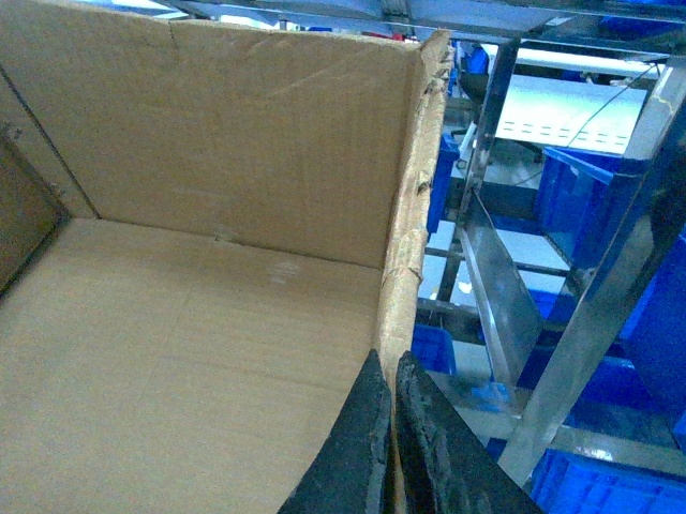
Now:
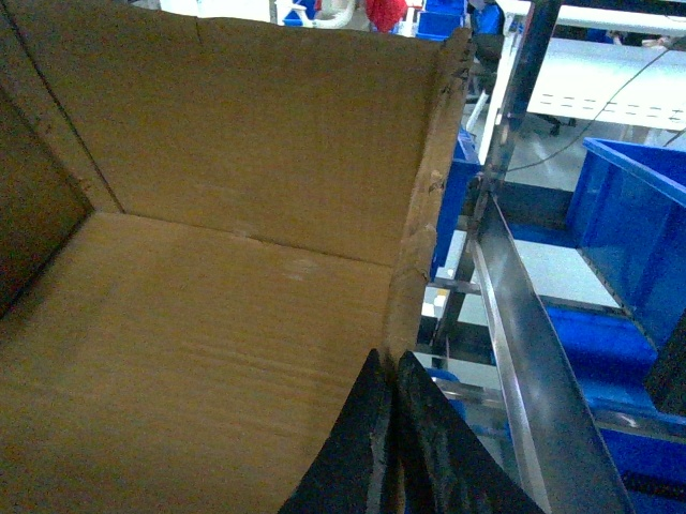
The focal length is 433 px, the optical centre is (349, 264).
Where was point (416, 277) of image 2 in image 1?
moved
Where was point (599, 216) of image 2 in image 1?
[555, 204]
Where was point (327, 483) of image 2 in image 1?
on the gripper
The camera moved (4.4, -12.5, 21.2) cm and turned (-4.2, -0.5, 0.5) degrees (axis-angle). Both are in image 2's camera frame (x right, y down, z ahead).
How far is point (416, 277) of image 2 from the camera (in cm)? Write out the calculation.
Same point in image 1: it moved, so can't triangulate
Depth by eye ≈ 11.0 cm
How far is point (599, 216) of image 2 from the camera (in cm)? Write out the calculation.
Same point in image 1: (555, 204)
Lens distortion: small
With the camera's turn undone = (555, 204) rotated by (4.2, 0.5, -0.5) degrees = (562, 169)
Parallax in y = 169 - 216 = -47 px
Pixels from centre = 169 - 264 = -95 px
Depth = (focal length × move down - pixels from centre × move ahead) / parallax = (433 × (-12.5) - (-95) × 21.2) / (-47) = (-5412.5 - (-2014)) / (-47) = -3398.5 / (-47) = 72.3 cm
